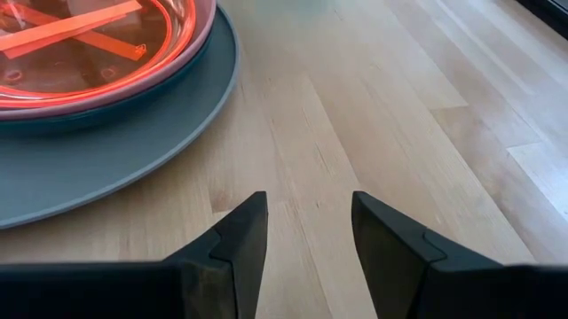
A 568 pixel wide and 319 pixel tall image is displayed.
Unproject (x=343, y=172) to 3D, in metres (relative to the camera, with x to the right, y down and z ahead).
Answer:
(0.039, 0.008, 0.190)

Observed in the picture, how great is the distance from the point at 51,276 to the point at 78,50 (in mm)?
188

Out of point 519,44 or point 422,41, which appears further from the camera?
point 519,44

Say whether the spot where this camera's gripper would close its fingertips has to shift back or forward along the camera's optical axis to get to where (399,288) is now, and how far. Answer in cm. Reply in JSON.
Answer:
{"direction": "back", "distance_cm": 3.7}

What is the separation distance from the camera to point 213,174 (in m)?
0.172

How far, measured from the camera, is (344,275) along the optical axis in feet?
0.497

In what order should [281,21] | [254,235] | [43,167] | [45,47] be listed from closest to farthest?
[254,235]
[43,167]
[45,47]
[281,21]

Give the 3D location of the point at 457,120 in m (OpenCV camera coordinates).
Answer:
(0.145, -0.034, 0.241)

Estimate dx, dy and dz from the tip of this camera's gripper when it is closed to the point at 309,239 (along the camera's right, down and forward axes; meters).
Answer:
(0.003, 0.025, 0.050)

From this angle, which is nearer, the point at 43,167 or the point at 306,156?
the point at 43,167

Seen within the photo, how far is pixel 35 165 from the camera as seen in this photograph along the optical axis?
0.147 meters

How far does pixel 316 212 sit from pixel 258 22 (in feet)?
0.640

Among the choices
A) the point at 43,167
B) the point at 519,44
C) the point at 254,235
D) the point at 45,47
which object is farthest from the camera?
the point at 519,44

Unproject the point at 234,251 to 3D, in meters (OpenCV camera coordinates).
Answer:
(-0.011, 0.020, 0.063)

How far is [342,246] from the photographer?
0.526 feet

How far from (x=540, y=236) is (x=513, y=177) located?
0.045 meters

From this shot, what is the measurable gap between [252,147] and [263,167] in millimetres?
17

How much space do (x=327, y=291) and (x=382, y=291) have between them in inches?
2.74

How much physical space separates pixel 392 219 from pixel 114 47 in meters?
0.192

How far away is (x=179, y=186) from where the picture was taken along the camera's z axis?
0.539ft

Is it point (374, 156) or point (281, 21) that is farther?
point (281, 21)

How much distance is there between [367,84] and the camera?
0.247 m

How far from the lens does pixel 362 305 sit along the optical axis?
0.474 feet

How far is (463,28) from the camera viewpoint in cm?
33.7

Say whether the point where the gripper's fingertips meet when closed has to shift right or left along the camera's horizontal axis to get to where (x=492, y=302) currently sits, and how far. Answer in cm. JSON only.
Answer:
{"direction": "right", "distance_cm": 2.2}

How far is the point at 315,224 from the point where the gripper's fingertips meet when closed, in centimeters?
5.9

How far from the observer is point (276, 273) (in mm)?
146
